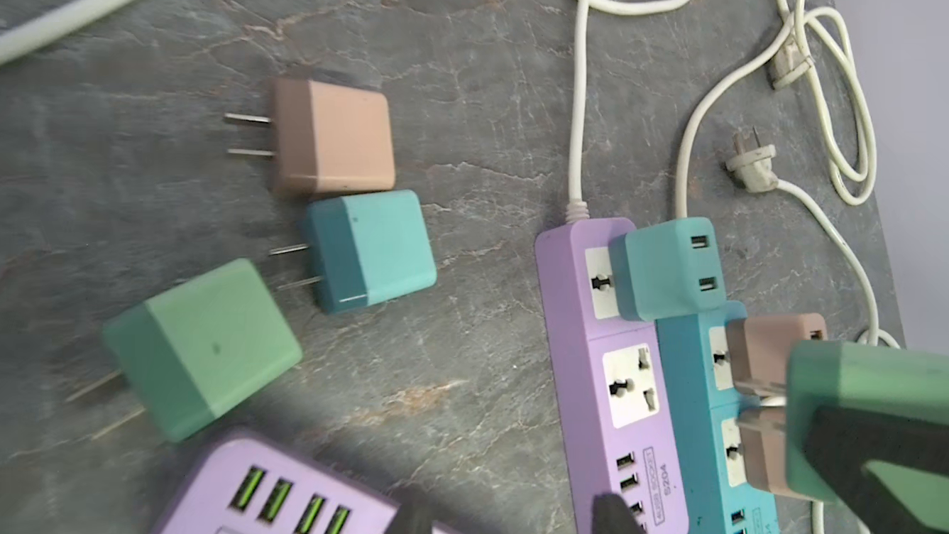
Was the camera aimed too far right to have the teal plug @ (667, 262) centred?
no

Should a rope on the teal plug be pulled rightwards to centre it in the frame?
no

